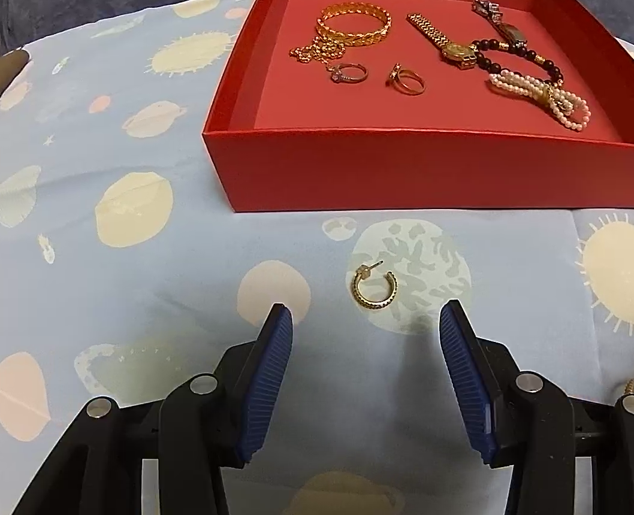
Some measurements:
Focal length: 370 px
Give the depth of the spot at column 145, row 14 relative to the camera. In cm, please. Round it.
Approximately 27 centimetres
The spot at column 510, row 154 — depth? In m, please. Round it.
Approximately 0.12 metres
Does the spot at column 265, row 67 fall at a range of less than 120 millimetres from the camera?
No
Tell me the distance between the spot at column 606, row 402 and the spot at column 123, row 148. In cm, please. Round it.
Approximately 28 centimetres
